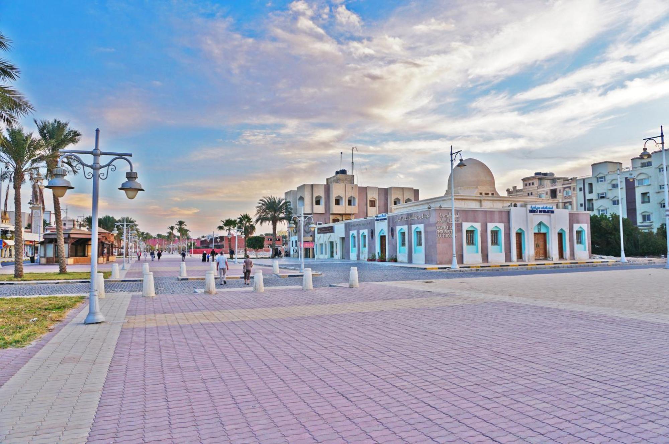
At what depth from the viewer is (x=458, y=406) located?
4805mm

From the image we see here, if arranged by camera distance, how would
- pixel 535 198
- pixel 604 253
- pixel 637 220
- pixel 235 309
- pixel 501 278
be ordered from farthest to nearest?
1. pixel 637 220
2. pixel 604 253
3. pixel 535 198
4. pixel 501 278
5. pixel 235 309

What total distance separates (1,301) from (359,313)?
1163cm

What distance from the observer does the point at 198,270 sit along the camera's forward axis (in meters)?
35.0

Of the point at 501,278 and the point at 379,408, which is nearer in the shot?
the point at 379,408

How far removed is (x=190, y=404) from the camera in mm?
4973

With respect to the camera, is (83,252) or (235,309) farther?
(83,252)

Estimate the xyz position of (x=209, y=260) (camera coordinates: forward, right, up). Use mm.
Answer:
(53719, -14623, -4529)

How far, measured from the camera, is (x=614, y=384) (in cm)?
540

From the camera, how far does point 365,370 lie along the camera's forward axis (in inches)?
245

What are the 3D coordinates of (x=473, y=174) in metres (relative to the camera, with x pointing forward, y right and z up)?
(47.81, 14.44, 4.94)

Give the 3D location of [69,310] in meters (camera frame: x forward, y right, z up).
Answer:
(12.78, -7.35, -2.47)

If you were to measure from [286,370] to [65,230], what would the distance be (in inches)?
1941

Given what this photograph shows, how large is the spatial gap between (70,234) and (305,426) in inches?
1853

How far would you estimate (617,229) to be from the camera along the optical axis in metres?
53.2

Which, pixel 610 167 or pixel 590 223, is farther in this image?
pixel 610 167

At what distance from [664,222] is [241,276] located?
2525 inches

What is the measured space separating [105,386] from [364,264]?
36.9 m

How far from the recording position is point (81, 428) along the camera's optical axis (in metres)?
4.33

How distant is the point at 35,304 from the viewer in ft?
45.3

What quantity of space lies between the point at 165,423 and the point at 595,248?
60.8m

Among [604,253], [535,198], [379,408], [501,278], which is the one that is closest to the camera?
[379,408]

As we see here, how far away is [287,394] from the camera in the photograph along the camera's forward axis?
5266 mm
